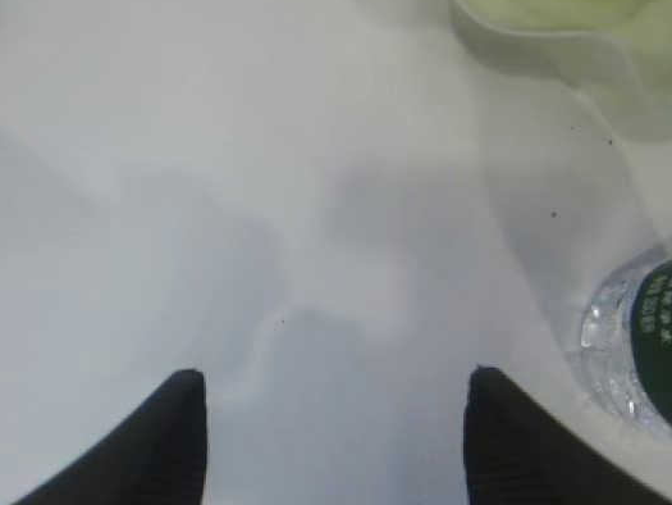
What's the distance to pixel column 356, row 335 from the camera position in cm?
20.6 centimeters
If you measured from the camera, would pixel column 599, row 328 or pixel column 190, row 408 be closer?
pixel column 190, row 408
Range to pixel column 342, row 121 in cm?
22.2 centimeters
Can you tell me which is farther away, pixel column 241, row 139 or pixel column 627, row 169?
pixel column 627, row 169
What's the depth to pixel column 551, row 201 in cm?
23.9 centimeters
